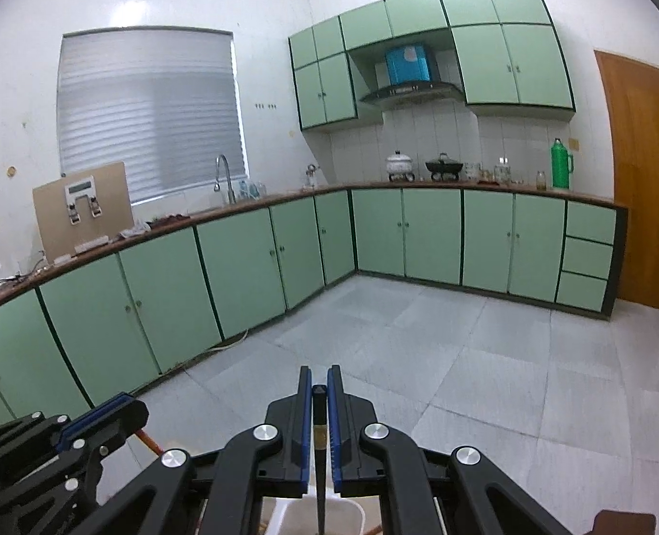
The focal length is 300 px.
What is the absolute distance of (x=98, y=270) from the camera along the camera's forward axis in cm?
102.1

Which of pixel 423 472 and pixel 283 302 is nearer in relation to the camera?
pixel 423 472

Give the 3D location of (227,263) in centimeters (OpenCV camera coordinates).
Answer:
(-55.7, -2.9, 156.1)

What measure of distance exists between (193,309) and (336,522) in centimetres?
143.1

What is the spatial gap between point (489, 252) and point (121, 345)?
2.224 m

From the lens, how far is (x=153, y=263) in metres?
1.240

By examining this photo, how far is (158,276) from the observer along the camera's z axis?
1263 millimetres

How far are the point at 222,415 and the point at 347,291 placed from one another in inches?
54.51

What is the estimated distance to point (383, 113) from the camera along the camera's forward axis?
2.488 metres

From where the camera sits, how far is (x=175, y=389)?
125.5cm

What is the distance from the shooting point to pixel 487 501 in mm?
42

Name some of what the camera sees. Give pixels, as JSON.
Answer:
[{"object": "black chopstick", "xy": [320, 462]}]

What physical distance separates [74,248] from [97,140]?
760 mm

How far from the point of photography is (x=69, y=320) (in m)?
0.914

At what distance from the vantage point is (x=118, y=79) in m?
1.285

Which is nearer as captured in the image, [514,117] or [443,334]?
[443,334]

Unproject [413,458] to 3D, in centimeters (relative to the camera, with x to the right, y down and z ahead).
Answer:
(2.2, 4.9, 6.3)

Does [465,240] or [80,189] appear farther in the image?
[465,240]
